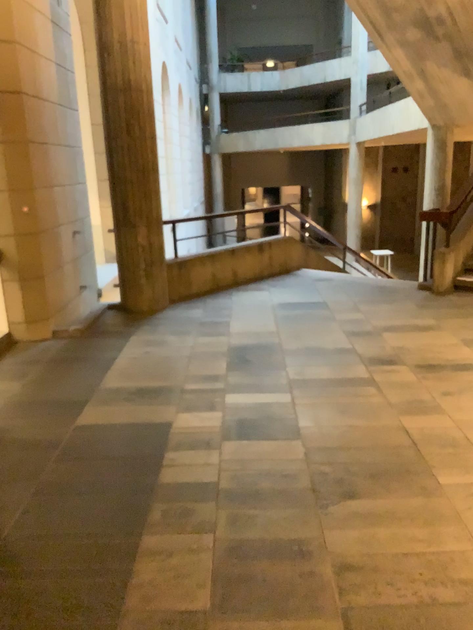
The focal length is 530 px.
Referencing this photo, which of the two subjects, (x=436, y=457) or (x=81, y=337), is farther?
(x=81, y=337)

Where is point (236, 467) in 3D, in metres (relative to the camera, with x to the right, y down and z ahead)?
(0.01, 0.82, 2.71)

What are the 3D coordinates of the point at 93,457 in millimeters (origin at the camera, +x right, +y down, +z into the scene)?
(-760, 802, 2834)

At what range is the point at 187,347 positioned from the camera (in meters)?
4.50

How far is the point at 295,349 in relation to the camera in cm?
438

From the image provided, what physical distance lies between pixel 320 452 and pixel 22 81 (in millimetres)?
3921

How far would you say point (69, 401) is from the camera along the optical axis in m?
3.55

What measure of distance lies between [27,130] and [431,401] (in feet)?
12.9

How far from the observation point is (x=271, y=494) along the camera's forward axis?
248cm

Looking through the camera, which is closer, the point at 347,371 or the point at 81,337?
the point at 347,371

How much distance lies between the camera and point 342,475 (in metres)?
2.62

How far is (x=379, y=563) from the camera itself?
2037mm

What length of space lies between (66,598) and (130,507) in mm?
530

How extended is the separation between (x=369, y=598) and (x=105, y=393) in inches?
89.7

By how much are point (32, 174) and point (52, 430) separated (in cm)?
254

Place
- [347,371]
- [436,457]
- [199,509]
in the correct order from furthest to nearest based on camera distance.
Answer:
[347,371] → [436,457] → [199,509]

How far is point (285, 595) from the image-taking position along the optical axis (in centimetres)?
190

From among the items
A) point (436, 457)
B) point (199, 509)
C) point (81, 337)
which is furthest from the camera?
point (81, 337)

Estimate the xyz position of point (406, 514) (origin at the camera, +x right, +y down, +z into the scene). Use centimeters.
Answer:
(75, 90, 231)

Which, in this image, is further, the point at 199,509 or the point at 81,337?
the point at 81,337

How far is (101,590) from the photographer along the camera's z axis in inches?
76.5

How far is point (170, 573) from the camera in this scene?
2.01m

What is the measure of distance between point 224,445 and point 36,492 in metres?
0.98
